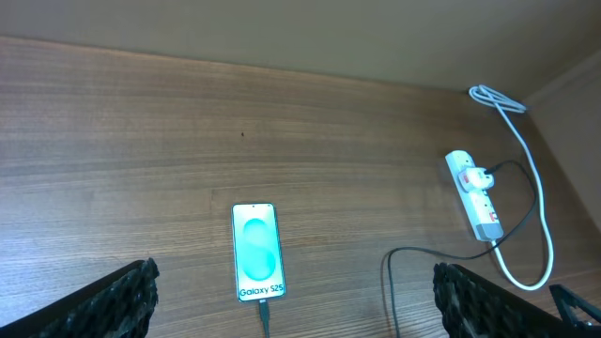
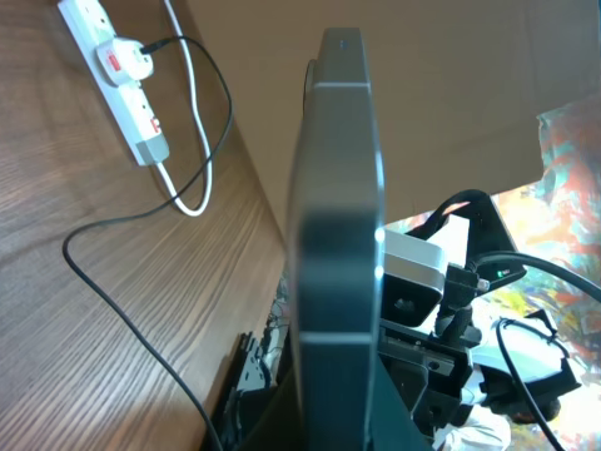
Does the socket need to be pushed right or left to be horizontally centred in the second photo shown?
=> Right
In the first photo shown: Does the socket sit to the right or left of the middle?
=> Right
